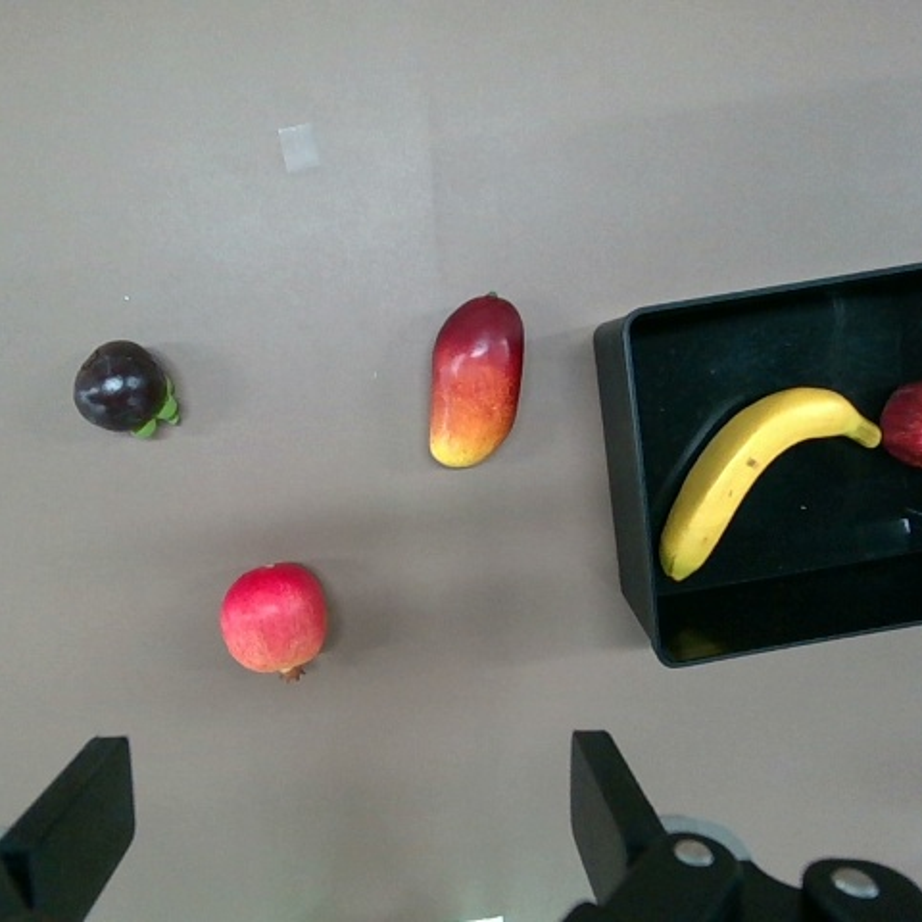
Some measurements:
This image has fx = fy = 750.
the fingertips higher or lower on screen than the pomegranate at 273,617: lower
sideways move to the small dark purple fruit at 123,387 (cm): 17.8 left
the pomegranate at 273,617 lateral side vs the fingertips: left
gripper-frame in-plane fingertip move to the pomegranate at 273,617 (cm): 8.1 left, then 7.3 down
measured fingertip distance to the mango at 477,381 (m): 0.365
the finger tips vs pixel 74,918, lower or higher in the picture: higher
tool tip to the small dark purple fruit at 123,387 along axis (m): 0.343
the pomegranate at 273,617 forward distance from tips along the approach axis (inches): 13.9
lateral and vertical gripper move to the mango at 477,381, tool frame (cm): 5.9 right, then 9.1 up
